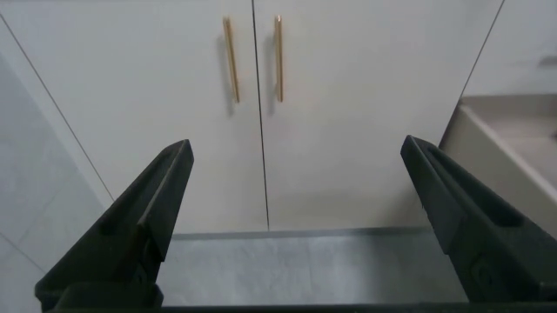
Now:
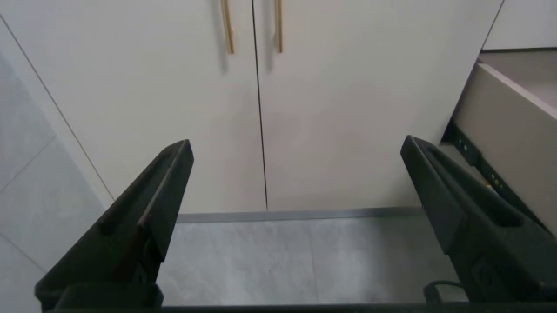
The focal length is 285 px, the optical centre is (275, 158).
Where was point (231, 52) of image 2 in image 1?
[237, 101]
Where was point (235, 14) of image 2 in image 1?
[240, 66]
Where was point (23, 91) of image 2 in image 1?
[47, 130]
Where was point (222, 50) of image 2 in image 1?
[228, 95]
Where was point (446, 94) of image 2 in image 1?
[433, 130]
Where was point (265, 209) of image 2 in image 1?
[267, 229]
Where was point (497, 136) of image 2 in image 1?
[477, 173]
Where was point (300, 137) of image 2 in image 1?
[299, 167]
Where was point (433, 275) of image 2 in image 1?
[423, 291]
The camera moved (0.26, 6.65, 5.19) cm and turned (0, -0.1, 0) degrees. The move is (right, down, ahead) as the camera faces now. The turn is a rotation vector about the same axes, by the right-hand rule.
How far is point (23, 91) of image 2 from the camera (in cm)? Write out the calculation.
Match in image 1: (47, 130)
Lens distortion: small
With the camera's turn undone = (47, 130) rotated by (0, 0.1, 0) degrees = (48, 130)
Parallax in y = 130 − 91 = 39 px
Pixels from centre = 130 − 158 = -28 px
Depth = (focal length × move down − pixels from centre × move ahead) ÷ parallax = (285 × 6.65 − (-28) × 5.19) ÷ 39 = (1895.25 − (-145.32)) ÷ 39 = 2040.57 ÷ 39 = 52.3 cm
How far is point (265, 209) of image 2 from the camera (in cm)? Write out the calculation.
Match in image 1: (267, 229)
Lens distortion: small
With the camera's turn undone = (267, 229) rotated by (0, 0.1, 0) degrees = (267, 229)
Parallax in y = 229 − 209 = 20 px
Pixels from centre = 229 − 158 = 71 px
Depth = (focal length × move down − pixels from centre × move ahead) ÷ parallax = (285 × 6.65 − 71 × 5.19) ÷ 20 = (1895.25 − 368.49) ÷ 20 = 1526.76 ÷ 20 = 76.3 cm
